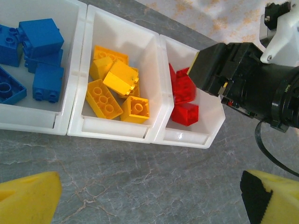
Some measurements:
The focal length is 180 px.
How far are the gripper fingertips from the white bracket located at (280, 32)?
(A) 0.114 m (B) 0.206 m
(B) 0.206 m
